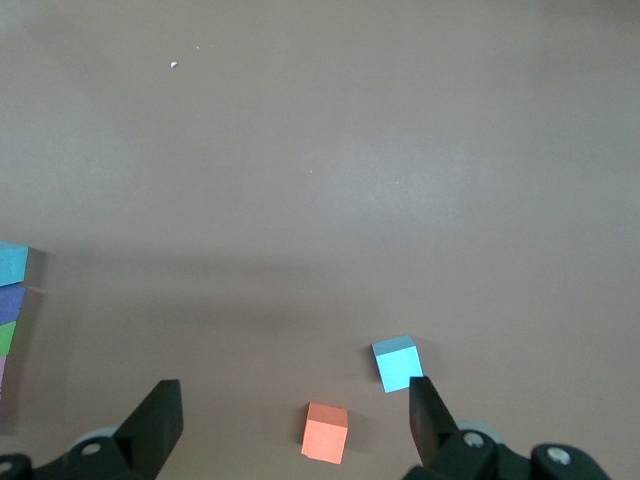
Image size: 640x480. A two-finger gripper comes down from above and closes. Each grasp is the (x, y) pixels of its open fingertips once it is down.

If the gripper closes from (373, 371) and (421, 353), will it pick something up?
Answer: Yes

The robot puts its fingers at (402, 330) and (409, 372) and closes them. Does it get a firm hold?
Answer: Yes

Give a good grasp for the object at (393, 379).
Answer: [[371, 368], [422, 355]]

